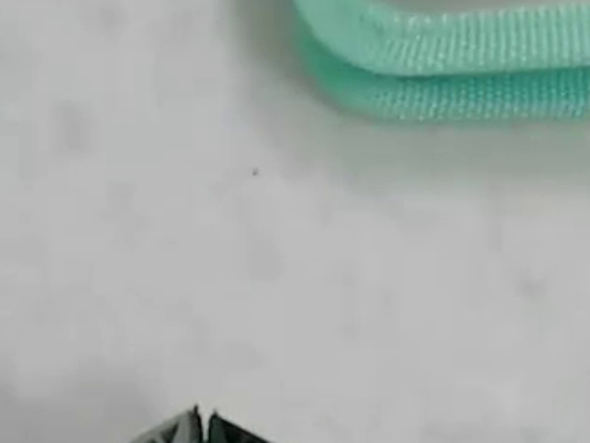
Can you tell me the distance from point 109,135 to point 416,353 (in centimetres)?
9.2

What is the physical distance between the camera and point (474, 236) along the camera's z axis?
0.194 meters

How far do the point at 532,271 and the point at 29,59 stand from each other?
13.4 cm

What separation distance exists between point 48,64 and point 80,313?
6.3 cm

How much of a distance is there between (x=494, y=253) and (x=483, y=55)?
0.147ft

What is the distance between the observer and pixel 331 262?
0.642 feet

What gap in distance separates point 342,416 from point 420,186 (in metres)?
0.057

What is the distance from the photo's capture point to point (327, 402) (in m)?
0.189

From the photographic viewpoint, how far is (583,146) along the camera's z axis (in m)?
0.195

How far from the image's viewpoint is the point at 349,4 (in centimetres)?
18.7

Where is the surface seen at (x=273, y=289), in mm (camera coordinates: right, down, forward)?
(-5, 16, 196)

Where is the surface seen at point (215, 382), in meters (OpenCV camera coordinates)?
(-0.019, 0.038, 0.192)

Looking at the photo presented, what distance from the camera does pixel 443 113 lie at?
0.192 m

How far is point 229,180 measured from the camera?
200 mm

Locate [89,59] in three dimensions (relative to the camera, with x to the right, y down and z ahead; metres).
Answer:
(-0.051, -0.041, 0.207)

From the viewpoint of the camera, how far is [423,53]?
18.3 cm

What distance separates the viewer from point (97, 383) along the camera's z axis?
195 mm

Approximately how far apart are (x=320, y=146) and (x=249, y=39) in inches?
1.26
